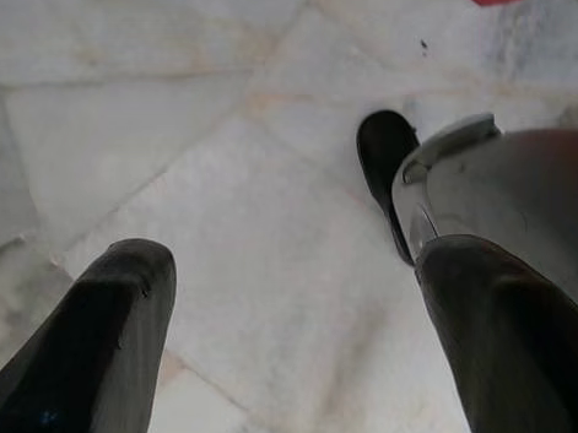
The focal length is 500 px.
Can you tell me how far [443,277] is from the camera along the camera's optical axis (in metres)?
0.093

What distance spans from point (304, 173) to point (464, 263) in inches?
20.90

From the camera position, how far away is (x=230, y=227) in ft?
2.061

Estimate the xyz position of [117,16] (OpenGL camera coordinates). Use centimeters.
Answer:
(-21.2, 24.6, -61.3)

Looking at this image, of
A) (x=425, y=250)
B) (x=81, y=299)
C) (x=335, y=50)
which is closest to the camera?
(x=81, y=299)

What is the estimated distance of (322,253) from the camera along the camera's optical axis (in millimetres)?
622

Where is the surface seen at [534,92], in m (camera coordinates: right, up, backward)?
(0.284, 0.143, -0.593)

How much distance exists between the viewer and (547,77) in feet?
1.938

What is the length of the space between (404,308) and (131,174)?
38.1cm

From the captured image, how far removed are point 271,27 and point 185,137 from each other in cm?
16.8

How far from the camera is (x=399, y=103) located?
601 mm

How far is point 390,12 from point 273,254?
0.318 meters

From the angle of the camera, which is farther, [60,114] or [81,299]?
[60,114]

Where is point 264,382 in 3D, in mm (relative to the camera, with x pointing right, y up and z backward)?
(-32, -216, -642)

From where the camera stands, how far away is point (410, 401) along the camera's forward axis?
2.070 ft

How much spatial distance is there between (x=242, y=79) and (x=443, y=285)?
1.816 feet

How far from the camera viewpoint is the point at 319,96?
60.6 centimetres

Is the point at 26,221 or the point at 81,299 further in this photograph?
the point at 26,221

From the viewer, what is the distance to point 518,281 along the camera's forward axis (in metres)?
0.075

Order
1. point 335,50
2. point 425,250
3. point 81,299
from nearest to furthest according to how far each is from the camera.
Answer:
1. point 81,299
2. point 425,250
3. point 335,50

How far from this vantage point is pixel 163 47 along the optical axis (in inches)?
24.12

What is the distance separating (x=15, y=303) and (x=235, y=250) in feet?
1.037
